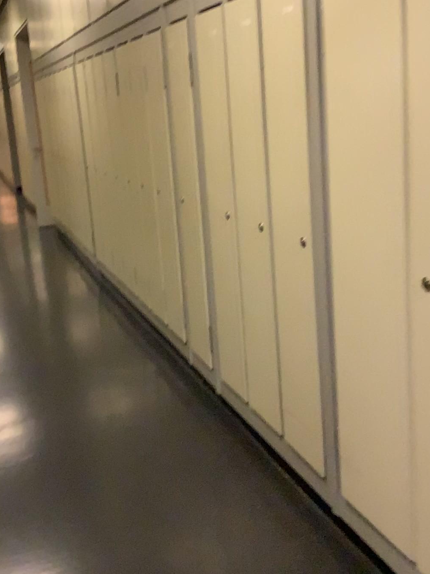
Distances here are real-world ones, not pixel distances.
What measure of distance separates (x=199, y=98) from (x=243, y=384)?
1.23m

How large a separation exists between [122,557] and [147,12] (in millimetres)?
2525

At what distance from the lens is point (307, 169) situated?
2.04m

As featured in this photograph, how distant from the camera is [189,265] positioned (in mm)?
3328

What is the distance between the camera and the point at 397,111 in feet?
5.24

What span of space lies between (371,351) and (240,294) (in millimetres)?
927

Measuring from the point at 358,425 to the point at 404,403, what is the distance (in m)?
0.30

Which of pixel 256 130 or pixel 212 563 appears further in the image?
pixel 256 130

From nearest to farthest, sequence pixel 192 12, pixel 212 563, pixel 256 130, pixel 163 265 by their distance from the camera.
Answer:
pixel 212 563
pixel 256 130
pixel 192 12
pixel 163 265

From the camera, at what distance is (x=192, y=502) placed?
249 cm

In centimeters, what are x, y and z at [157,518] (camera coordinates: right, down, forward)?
(-20, 80, 241)

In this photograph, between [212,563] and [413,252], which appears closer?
[413,252]

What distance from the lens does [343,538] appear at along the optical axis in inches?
89.2

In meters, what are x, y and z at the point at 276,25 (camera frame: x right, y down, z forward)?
(0.19, -0.82, 2.09)

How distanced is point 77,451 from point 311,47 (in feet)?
6.14

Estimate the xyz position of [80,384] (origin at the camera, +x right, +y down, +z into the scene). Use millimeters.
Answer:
(-694, 498, 3525)

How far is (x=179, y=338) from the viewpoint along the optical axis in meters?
3.71

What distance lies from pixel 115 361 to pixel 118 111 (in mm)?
1600

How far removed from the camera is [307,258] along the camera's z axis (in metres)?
2.16

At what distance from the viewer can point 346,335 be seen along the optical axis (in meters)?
2.05

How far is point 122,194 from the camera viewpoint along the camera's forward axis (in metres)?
4.45

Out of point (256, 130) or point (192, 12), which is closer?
point (256, 130)

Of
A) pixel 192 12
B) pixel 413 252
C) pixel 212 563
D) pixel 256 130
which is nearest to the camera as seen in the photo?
pixel 413 252
